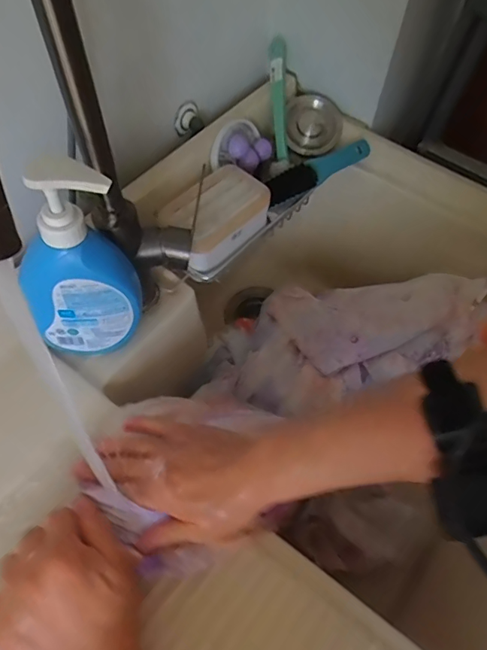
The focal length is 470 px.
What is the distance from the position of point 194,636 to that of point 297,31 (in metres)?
0.83

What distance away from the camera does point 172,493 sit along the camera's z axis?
376 millimetres

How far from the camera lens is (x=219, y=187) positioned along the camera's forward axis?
56.4cm

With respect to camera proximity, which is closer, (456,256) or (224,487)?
(224,487)

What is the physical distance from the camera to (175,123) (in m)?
0.60

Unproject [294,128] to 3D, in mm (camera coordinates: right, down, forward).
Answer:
(71, -271, 647)

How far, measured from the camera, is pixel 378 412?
32.1 cm

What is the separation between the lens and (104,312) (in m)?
0.43

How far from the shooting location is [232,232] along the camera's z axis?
539mm

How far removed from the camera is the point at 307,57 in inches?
30.76

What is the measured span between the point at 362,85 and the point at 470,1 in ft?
0.67

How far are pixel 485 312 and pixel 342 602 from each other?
0.39 m

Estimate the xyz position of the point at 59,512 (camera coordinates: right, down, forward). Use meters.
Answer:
(-0.145, 0.148, 0.372)

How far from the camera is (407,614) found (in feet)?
1.70

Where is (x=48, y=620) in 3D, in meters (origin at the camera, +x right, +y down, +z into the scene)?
(-0.132, 0.199, 0.317)

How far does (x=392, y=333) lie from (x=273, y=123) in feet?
1.07

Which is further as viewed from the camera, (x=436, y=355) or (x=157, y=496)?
(x=436, y=355)

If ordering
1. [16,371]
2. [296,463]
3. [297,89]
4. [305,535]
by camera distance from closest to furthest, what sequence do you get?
1. [296,463]
2. [16,371]
3. [305,535]
4. [297,89]

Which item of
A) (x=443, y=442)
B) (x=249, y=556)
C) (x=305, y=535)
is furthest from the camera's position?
(x=305, y=535)

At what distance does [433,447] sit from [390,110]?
579 mm

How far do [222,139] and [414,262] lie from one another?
1.061 ft

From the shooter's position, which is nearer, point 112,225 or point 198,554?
point 198,554

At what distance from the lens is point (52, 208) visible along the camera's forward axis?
0.36m
